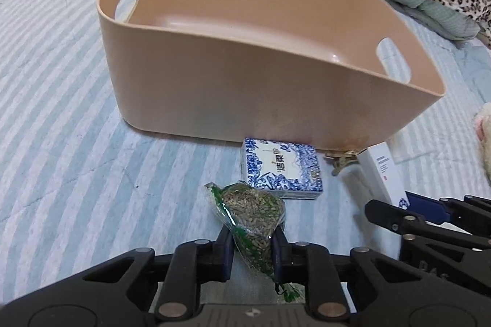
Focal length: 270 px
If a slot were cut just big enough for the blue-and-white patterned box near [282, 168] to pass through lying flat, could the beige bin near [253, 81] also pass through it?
no
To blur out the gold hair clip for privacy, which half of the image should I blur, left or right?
right
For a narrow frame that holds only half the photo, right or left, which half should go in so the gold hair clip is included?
right
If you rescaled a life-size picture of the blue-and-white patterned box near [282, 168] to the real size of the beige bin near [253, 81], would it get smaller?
no
